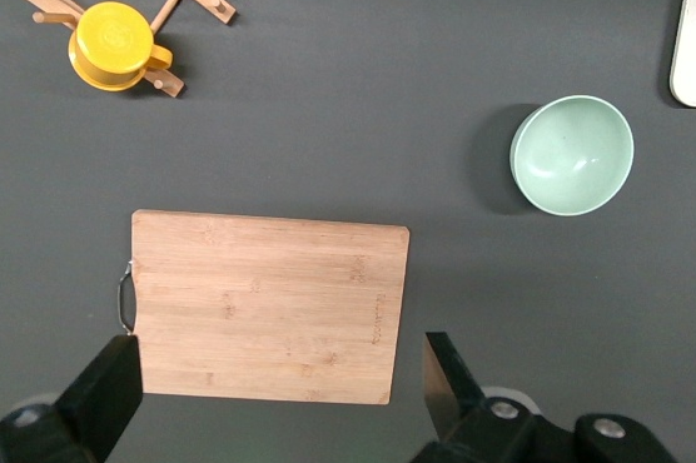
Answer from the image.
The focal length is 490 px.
The gap from the gripper tips to the wooden cutting board @ (268, 305) is around 445mm.
